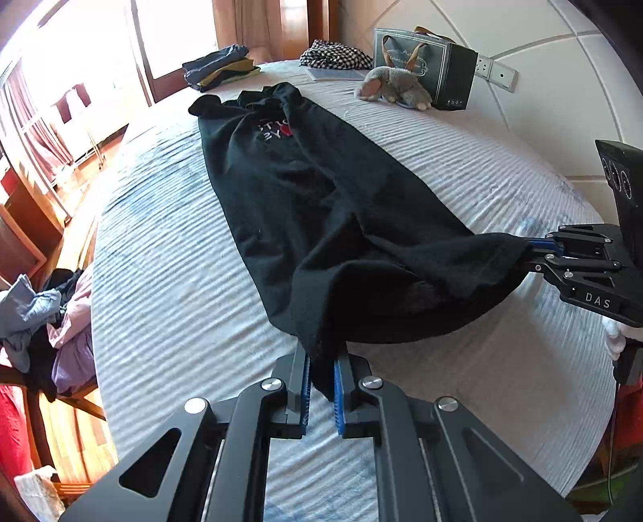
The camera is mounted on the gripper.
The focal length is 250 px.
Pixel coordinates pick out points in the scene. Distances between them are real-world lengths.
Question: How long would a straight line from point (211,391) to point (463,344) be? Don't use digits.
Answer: twenty centimetres

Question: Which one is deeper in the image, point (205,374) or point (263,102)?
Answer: point (263,102)

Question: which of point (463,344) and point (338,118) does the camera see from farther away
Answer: point (338,118)

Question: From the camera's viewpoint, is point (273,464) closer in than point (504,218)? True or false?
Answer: true

